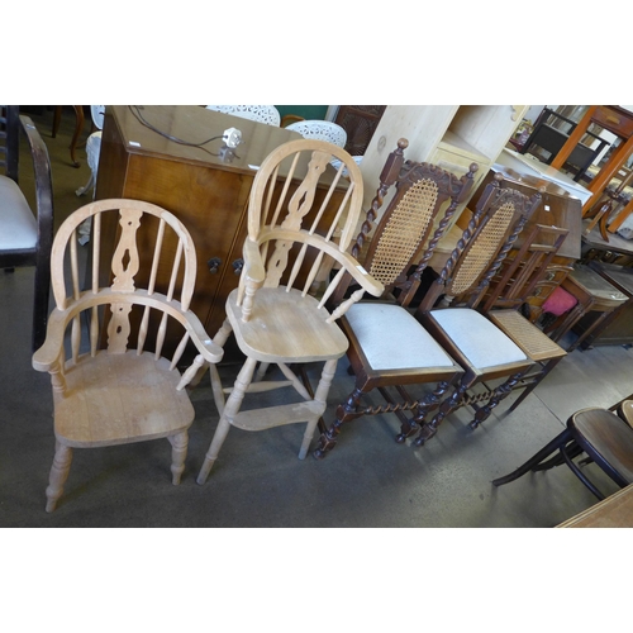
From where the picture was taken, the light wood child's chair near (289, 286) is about 4.8 feet away.
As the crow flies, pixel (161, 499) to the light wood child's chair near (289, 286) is 2.2 feet.
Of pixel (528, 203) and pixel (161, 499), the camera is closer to pixel (161, 499).
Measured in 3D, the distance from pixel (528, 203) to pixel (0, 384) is 5.5 feet.
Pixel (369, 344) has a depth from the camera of 4.8 feet.
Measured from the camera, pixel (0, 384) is 4.7 feet away.
